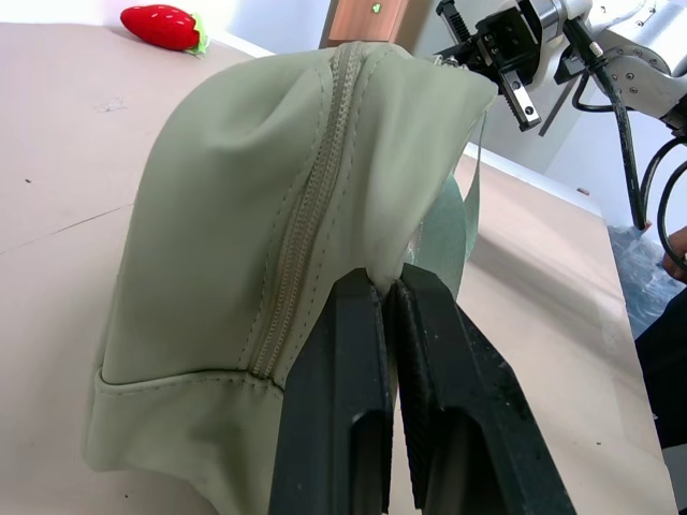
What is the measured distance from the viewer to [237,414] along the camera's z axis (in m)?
0.122

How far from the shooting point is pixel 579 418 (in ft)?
0.861

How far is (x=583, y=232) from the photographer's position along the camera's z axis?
55.4cm

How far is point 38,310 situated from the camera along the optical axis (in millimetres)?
203

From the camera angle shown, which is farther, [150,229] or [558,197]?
[558,197]

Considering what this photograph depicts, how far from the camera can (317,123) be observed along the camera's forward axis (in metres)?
0.102

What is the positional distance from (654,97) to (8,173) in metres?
0.458

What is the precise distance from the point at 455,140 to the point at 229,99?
0.195 ft

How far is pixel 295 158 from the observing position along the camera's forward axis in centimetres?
10.3

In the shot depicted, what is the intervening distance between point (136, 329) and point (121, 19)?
639 mm

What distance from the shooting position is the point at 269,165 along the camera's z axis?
0.339 feet

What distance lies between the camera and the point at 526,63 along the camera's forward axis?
30.9 centimetres

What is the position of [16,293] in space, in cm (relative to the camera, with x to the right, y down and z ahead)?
(-16.4, 1.8, 20.7)

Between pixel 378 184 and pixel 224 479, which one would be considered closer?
pixel 378 184

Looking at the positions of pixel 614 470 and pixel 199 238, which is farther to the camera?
pixel 614 470

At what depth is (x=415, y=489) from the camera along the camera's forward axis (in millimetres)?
69

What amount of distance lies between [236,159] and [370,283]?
0.151 feet

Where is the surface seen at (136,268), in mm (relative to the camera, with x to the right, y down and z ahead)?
(-54, 3, 109)

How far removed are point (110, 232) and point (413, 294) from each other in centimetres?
24.7

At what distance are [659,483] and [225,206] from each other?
28.6 centimetres

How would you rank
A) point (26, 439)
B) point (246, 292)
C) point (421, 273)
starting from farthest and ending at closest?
point (26, 439) > point (246, 292) > point (421, 273)

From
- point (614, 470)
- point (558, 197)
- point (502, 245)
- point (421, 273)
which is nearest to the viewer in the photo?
point (421, 273)

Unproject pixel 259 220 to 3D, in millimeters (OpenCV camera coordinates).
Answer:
(-22, -10, 108)
